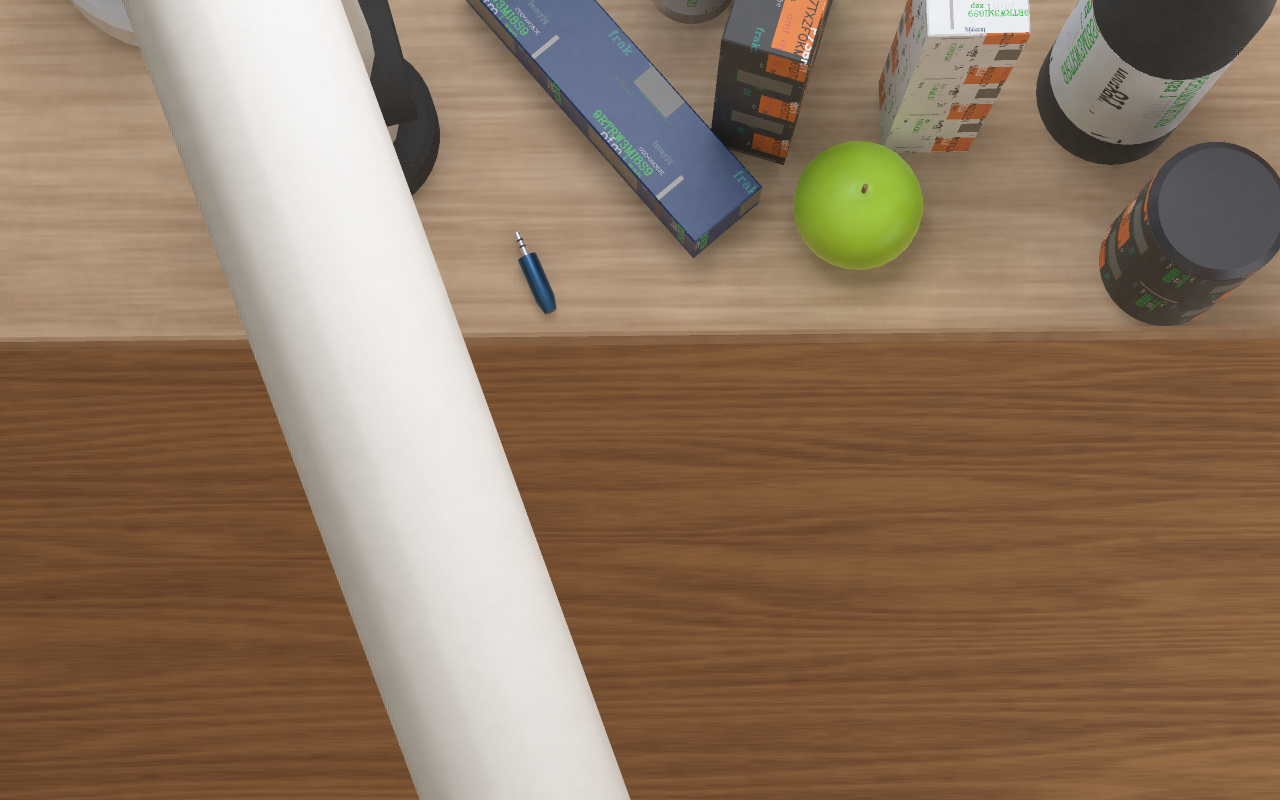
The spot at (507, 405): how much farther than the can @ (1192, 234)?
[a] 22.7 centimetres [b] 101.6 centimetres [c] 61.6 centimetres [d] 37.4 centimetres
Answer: b
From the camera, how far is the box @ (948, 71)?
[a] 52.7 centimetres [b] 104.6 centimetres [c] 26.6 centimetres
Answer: b
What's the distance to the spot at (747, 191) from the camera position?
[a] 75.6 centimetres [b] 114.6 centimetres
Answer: b
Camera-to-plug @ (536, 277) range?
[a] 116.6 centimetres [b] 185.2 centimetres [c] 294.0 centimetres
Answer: a
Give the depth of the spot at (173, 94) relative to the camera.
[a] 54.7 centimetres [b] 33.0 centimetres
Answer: a
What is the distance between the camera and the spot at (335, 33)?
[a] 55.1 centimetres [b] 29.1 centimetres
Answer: a
